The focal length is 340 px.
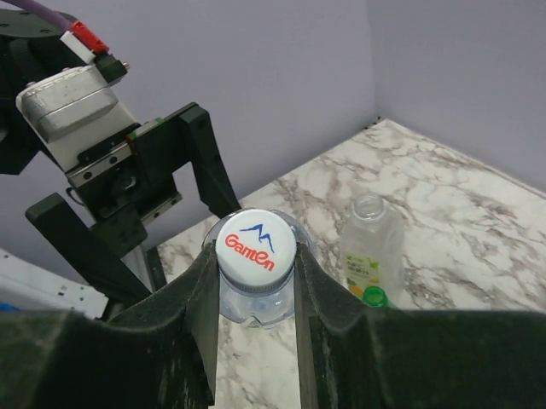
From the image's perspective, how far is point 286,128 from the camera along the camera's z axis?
0.857 metres

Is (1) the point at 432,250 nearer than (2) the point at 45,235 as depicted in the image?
No

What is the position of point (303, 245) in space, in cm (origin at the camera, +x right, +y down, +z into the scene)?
(1.1, 1.6, 13.6)

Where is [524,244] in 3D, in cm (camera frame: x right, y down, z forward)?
(42.7, 6.4, 56.7)

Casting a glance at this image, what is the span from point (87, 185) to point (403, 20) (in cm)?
74.6

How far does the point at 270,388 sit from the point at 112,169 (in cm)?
43.1

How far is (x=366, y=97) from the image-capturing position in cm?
92.6

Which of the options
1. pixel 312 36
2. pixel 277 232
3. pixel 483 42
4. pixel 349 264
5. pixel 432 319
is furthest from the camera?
pixel 312 36

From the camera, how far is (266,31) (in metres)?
0.706

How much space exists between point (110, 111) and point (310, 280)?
190mm

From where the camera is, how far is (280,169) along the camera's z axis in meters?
0.915

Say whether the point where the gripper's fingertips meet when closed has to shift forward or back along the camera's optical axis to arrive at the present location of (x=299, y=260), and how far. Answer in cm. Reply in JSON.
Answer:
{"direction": "back", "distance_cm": 3.0}

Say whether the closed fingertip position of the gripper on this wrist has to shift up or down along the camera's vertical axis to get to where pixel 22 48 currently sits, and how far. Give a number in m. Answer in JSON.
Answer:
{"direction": "up", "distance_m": 0.123}

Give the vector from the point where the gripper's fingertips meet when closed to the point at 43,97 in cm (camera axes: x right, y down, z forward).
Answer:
(-11.5, -7.7, 2.4)

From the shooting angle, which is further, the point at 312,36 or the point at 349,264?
the point at 312,36

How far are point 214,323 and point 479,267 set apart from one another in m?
0.576

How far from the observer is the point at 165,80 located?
2.181ft

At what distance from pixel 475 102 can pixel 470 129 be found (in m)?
0.065

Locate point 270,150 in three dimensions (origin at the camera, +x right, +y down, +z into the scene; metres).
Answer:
(-0.015, -0.147, 0.868)

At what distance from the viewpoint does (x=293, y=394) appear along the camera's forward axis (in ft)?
1.647

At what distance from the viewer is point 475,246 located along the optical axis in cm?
58.8

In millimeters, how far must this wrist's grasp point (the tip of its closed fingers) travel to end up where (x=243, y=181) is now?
739

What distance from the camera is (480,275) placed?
1.805 ft

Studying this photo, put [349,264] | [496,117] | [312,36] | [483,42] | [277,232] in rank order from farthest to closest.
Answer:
[312,36] > [496,117] > [483,42] > [349,264] > [277,232]

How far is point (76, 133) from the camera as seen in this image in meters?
0.211

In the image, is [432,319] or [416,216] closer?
[432,319]

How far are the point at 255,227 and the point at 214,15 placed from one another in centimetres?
64.9
